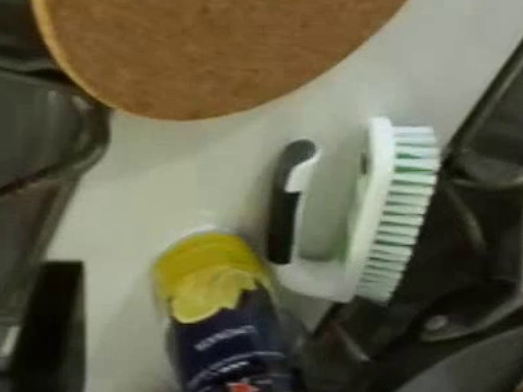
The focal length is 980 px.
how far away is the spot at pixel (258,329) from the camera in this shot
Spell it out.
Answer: Seventeen inches
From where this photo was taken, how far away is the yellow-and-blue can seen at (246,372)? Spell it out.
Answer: Sixteen inches
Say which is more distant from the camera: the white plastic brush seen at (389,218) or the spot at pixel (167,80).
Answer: The white plastic brush seen at (389,218)
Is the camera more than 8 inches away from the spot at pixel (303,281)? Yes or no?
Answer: Yes
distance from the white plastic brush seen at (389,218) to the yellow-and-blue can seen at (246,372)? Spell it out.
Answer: Four inches
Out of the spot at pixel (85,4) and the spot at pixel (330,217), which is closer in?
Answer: The spot at pixel (85,4)
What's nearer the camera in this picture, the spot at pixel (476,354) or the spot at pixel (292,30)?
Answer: The spot at pixel (292,30)
